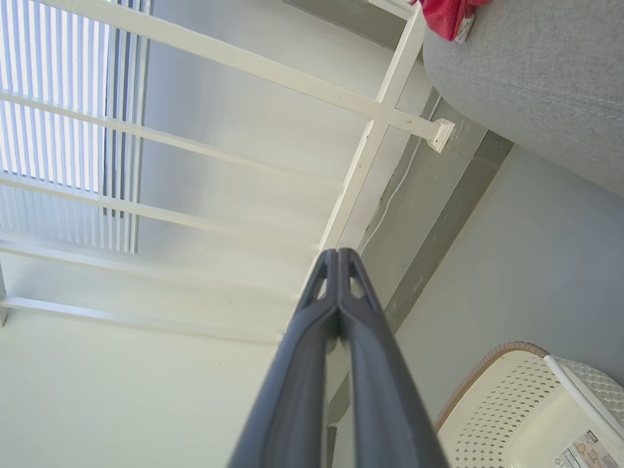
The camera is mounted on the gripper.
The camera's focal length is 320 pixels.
The point at column 601, row 42 is how far from the camera in mm? A rough figure will do. Answer in JSON. -> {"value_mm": 162}
What's the z-distance of the point at column 156, row 178 from the camera in mm? A rough figure will do. Answer in JSON. -> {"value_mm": 1016}
please estimate depth for the point at column 229, row 210
(Unit: mm) A rough figure will do. Answer in JSON. -> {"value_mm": 1095}
How far away does the point at column 301, row 266 sit from the point where this was shot in mm? A rough figure will do. Answer in JSON. -> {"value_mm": 1194}
What is the true 3D distance from the point at column 326, row 134 to the point at column 301, row 266 in mm? A rough figure will do. Answer in JSON. -> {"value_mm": 485}
How far is the point at column 582, row 320 from me, looking through this camera in mm? A rough figure will do. Answer in JSON. -> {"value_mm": 431}
